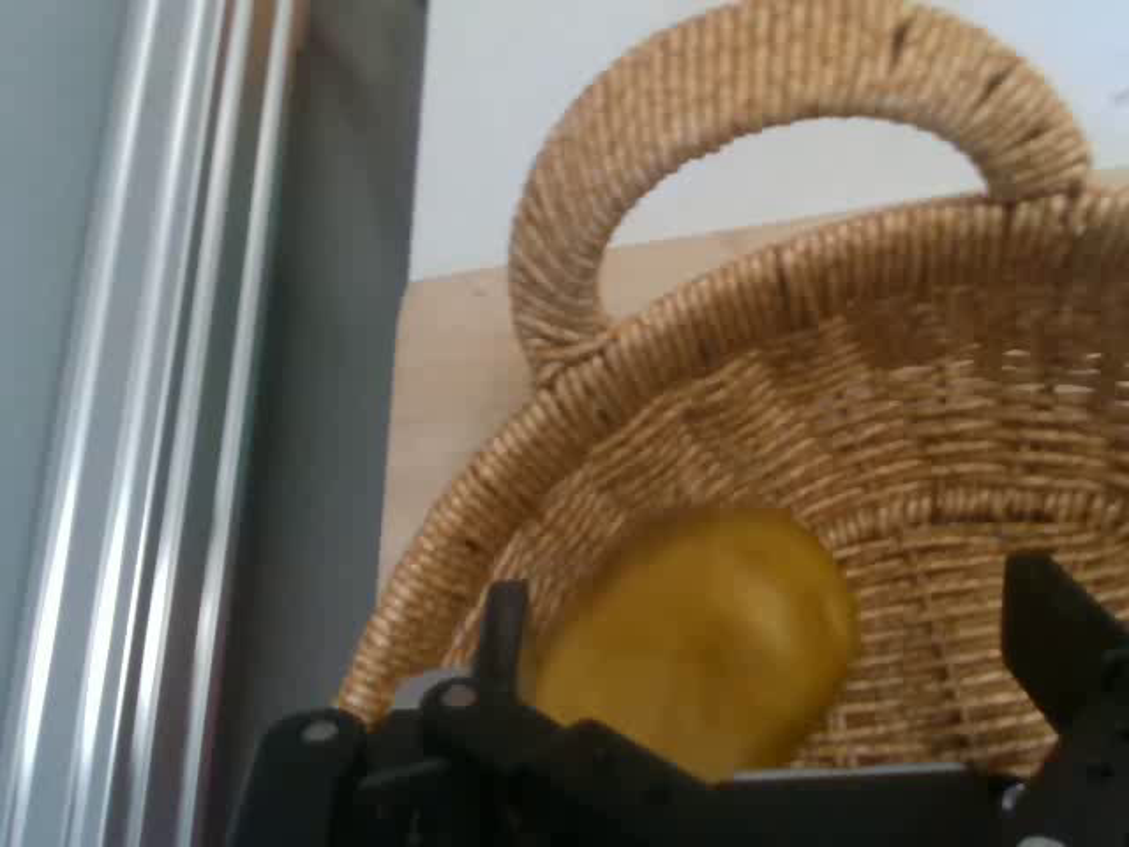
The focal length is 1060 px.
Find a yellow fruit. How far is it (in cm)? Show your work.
Pixel: (711, 644)
Endpoints: (609, 567), (808, 731)
Span in the image = sqrt((808 - 609)^2 + (731 - 567)^2) = 258 px
Physical span ≈ 5.2 cm
Distance from the camera = focal length * physical span / span in the image = 1060 * 5.2 / 258 = 21.4 cm
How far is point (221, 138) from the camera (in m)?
0.41
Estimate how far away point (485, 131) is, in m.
0.34
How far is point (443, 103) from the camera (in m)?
0.35
